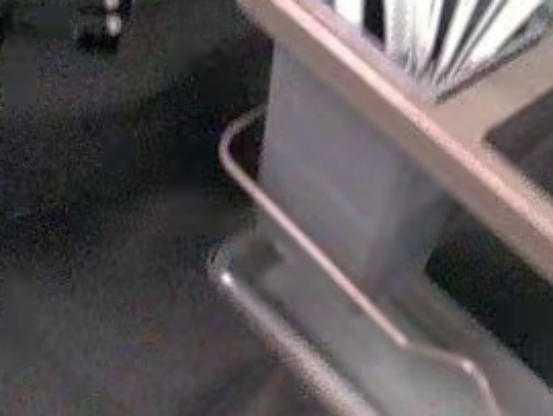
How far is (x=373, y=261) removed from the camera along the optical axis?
0.260 metres

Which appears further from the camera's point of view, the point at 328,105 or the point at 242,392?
the point at 242,392

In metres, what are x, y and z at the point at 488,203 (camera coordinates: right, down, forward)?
(0.050, -0.001, 0.186)

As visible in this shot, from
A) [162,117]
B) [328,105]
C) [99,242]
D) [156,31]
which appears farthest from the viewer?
[156,31]

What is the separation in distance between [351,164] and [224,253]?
10.7 centimetres

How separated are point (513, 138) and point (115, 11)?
0.534 feet

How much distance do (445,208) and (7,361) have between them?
175mm

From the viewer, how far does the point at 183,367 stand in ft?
1.060

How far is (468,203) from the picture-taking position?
0.628ft

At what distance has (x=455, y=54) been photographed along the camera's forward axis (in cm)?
20.7

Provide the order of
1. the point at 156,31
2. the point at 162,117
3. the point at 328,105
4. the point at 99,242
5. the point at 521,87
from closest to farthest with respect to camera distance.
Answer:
the point at 521,87 < the point at 328,105 < the point at 99,242 < the point at 162,117 < the point at 156,31

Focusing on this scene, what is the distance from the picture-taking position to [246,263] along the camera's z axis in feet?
1.108

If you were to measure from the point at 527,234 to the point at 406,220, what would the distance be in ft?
0.233

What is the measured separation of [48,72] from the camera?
0.407m

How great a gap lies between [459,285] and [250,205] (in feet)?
0.335

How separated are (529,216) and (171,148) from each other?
237 millimetres

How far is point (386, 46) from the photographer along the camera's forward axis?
0.748 feet

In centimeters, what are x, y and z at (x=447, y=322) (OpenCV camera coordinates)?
(7.1, 4.8, 33.0)

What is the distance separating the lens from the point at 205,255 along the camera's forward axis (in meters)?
0.354

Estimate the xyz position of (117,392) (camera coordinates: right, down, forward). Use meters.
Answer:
(-0.060, 0.070, 0.314)

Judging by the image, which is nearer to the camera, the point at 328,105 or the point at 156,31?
the point at 328,105

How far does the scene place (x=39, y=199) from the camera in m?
0.362

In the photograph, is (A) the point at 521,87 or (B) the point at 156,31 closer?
(A) the point at 521,87
